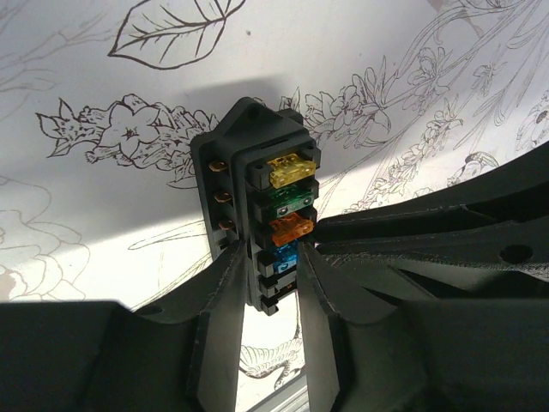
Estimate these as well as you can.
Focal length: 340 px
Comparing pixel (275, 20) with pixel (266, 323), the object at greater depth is pixel (266, 323).
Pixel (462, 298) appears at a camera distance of 15 centimeters.
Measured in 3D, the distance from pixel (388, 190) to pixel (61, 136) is 21 centimeters.
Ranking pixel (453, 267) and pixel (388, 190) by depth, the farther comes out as pixel (388, 190).
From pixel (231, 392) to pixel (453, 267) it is 10 centimeters.
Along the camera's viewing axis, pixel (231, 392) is 10 centimeters out.
